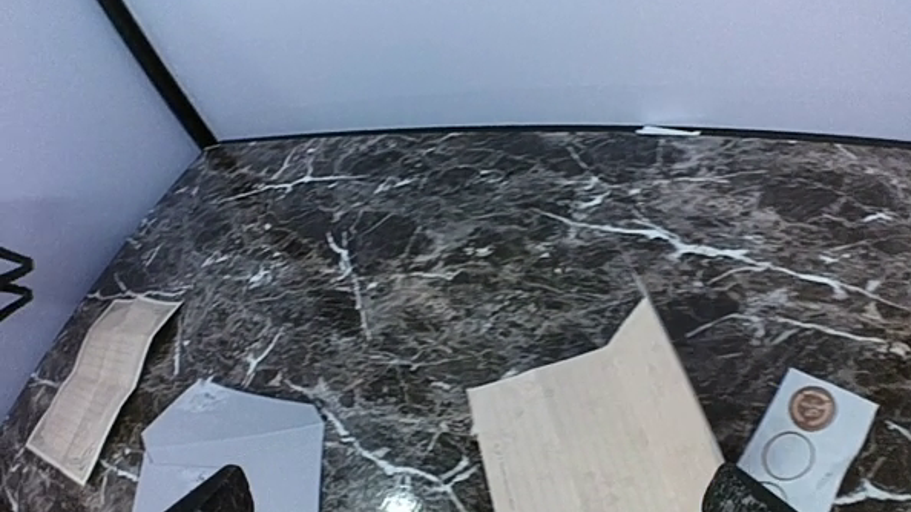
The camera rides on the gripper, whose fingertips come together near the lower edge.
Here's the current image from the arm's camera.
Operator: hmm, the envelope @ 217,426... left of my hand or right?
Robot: The answer is left.
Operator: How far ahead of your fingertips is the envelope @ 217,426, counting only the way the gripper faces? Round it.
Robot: About 23 cm.
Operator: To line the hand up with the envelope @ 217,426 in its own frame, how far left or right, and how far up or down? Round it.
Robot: It's 23 cm left and 24 cm down in the gripper's frame.
